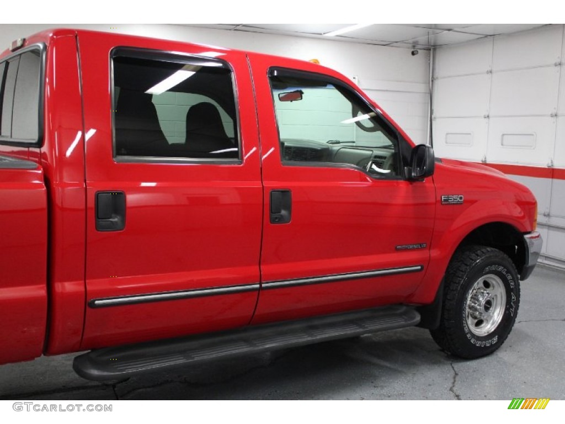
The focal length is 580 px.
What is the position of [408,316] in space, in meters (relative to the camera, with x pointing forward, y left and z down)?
(3.93, -0.85, 0.70)

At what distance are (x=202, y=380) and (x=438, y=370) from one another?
166 centimetres

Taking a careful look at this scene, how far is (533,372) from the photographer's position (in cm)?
413

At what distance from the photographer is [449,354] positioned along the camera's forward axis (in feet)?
14.5

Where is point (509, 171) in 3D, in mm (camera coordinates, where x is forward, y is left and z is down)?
(8438, -3297, -589)

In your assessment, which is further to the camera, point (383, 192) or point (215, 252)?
point (383, 192)

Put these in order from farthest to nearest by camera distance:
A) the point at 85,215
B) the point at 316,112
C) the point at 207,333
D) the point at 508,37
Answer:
the point at 508,37, the point at 316,112, the point at 207,333, the point at 85,215

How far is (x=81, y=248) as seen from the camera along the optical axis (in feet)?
8.85

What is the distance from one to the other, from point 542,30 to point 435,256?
17.9 feet

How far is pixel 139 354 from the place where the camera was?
302 cm

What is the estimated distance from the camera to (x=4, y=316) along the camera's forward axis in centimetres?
257

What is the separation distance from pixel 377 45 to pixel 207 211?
7.29 meters

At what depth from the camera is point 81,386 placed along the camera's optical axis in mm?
3803

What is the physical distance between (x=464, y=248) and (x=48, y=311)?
290cm

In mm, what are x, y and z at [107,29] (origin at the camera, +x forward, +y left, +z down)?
(7324, 2201, -2299)

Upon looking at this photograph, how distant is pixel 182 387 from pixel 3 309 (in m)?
1.52

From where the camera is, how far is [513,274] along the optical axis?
14.4 feet

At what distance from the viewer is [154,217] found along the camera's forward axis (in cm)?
285

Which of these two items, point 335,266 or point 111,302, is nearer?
point 111,302

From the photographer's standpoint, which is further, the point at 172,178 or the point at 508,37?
the point at 508,37

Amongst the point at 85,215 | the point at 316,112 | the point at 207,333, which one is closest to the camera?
the point at 85,215

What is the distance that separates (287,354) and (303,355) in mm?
122

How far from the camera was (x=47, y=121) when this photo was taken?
2688mm
